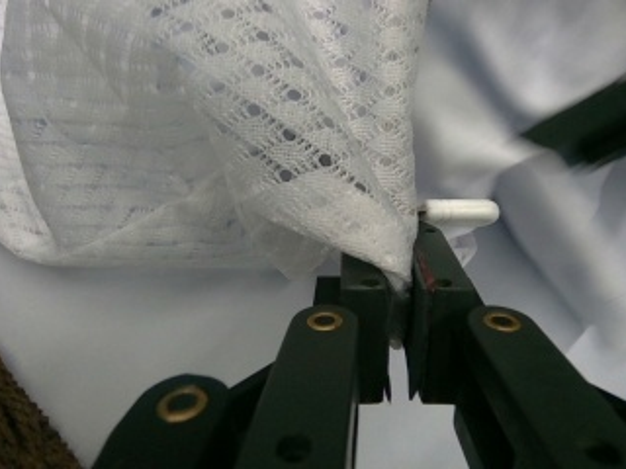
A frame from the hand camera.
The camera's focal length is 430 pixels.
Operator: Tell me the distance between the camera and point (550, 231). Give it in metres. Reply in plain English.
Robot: From the look of it, point (550, 231) is 0.16 m from the camera.
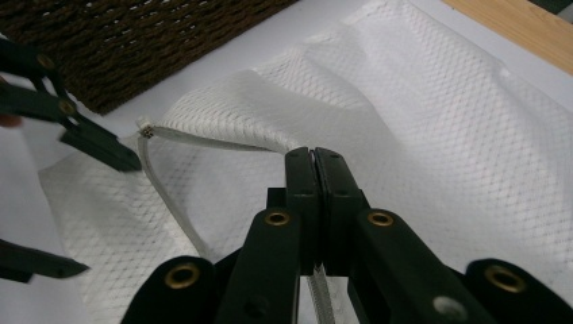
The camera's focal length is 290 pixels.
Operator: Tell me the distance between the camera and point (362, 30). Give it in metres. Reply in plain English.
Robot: From the look of it, point (362, 30) is 0.30 m from the camera.
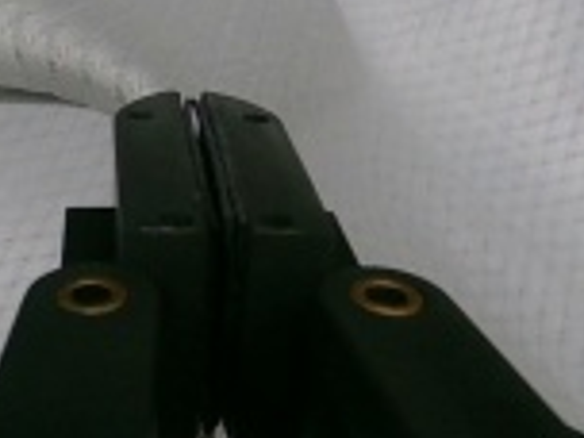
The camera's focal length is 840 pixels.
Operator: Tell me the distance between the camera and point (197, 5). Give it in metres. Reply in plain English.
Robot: From the look of it, point (197, 5) is 0.24 m from the camera.
